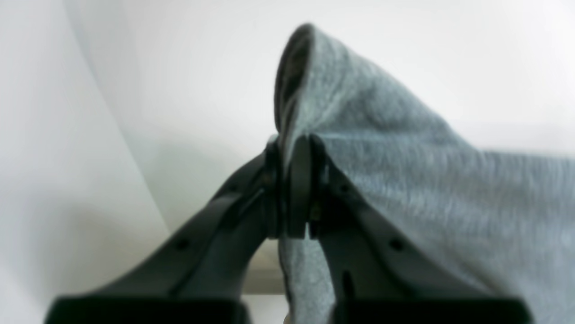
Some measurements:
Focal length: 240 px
<question>the surface at 190,80 vs the surface at 153,149, which is further away
A: the surface at 190,80
B: the surface at 153,149</question>
<answer>B: the surface at 153,149</answer>
<question>In this picture, how far from the camera is the surface at 66,177?
A: 73.2 cm
B: 45.5 cm</question>
<answer>B: 45.5 cm</answer>
<question>How far does the surface at 108,261 lie from the point of view of this shot?
A: 29.3 cm
B: 53.0 cm
C: 16.2 cm
D: 96.0 cm</question>
<answer>B: 53.0 cm</answer>
